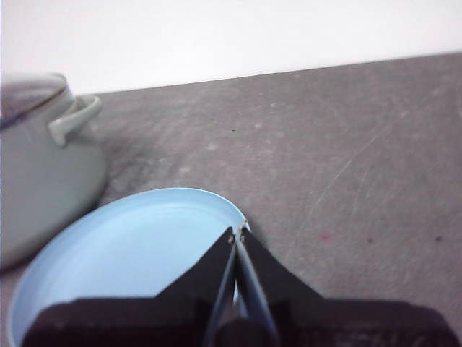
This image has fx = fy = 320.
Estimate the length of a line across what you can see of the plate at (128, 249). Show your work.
True span ≈ 20.0 cm
Edges: (14, 293), (238, 209)
Apparent span = √((238 − 14)² + (293 − 209)²) = 239 px
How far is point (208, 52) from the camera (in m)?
0.74
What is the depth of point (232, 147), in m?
0.47
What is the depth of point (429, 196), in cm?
31.0
